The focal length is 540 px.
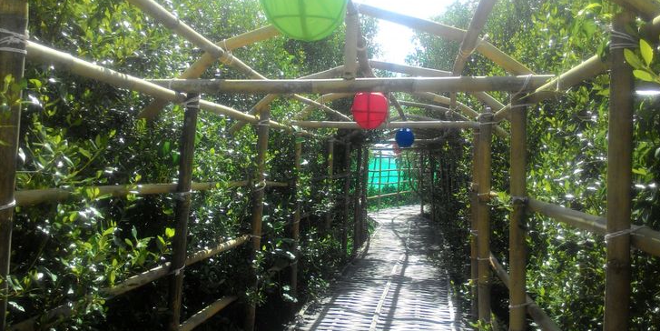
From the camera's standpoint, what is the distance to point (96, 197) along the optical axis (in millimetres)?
1895

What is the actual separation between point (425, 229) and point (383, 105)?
8.66 m

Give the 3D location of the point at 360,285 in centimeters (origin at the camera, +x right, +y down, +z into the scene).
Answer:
(37, 144, 647)

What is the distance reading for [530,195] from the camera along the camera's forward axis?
10.6 feet

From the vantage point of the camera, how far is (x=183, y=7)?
4230 millimetres

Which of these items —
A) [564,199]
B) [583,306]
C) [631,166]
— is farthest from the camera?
[564,199]

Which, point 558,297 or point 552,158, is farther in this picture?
point 552,158

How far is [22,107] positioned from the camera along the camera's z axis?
1823mm

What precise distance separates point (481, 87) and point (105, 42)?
1773mm

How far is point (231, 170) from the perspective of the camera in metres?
4.17

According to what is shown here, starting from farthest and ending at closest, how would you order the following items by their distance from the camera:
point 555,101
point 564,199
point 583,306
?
point 555,101, point 564,199, point 583,306

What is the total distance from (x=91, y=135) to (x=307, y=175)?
3635mm

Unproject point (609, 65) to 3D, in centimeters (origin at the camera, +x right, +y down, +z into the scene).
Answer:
(81, -29, 157)

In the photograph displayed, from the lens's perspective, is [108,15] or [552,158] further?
[552,158]

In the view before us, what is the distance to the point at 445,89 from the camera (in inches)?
107

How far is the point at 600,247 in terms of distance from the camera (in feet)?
6.88

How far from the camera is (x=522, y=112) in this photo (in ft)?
8.99

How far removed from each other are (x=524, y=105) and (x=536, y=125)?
3.55 ft

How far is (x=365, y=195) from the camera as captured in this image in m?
9.98

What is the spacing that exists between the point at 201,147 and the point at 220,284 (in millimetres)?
1033

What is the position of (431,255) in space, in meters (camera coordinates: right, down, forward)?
(1.66, 1.46, 8.83)

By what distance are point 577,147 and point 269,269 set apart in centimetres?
295
